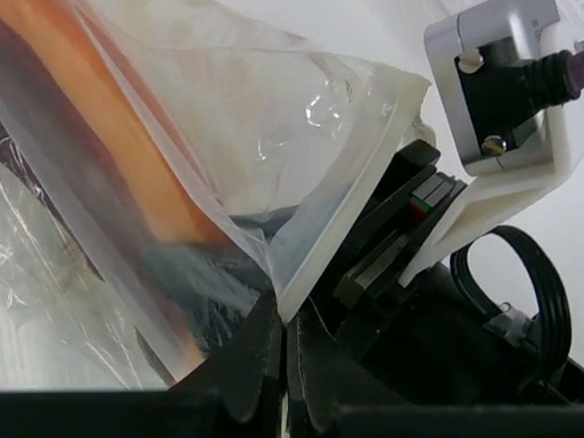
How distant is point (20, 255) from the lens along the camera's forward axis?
0.885 ft

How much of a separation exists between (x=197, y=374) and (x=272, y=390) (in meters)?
0.014

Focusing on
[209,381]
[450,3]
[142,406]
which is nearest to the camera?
[142,406]

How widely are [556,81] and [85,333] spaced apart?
0.254 metres

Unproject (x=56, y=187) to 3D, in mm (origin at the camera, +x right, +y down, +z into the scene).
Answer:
(-114, -15, 248)

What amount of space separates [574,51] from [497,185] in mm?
35

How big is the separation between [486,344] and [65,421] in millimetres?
152

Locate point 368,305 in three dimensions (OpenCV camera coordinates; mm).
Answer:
(22, 25, 149)

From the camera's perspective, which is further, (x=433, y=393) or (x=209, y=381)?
(x=433, y=393)

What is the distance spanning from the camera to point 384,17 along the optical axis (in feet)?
1.302

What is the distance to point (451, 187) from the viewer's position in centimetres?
17.0

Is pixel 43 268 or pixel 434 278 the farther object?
pixel 43 268

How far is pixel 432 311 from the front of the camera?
0.166m

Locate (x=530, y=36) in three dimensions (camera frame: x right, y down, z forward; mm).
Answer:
(51, -39, 113)

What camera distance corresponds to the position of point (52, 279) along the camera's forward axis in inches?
10.79

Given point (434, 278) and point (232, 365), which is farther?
point (434, 278)

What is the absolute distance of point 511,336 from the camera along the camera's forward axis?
16.4 cm

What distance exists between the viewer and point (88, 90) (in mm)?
242

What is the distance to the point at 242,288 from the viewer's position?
20.5 centimetres

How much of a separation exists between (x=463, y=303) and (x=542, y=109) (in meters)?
0.073

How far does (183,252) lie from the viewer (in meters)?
0.225

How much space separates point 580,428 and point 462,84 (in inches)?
4.05

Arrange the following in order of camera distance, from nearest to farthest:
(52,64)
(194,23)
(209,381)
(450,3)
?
(209,381)
(52,64)
(194,23)
(450,3)
